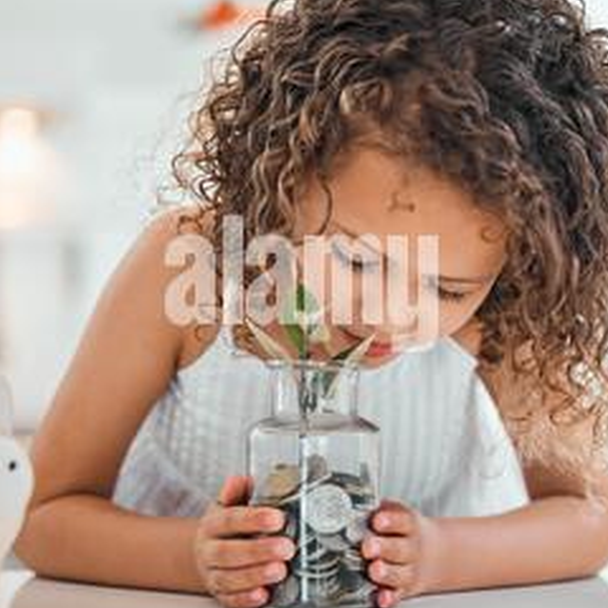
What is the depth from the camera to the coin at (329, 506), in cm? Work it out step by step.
Edge pixels: (329, 484), (329, 535)
Real size parallel to the image plane: about 2.9 cm
Apparent size = 535 - 484 = 51 px
Focal length: about 1630 px
Depth = focal length * real size / apparent size = 1630 * 2.9 / 51 = 92.7 cm
